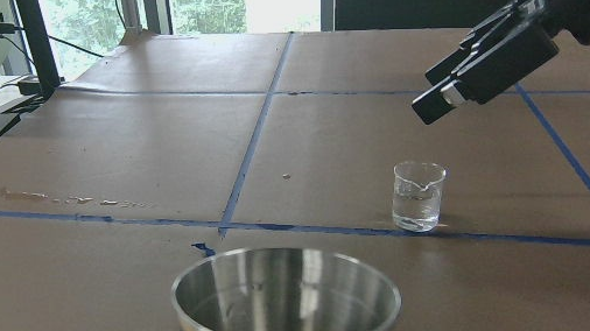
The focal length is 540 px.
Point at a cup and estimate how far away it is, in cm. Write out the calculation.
Location: (418, 184)
Endpoints: (393, 195), (441, 197)
Apparent size = sqrt((441 - 393)**2 + (197 - 195)**2) = 48 px
True size ~ 4.6 cm
Distance from the camera = focal length * true size / apparent size = 540 * 4.6 / 48 = 51.8 cm
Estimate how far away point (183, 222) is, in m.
0.602
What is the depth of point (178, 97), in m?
0.942
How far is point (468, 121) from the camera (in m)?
0.773
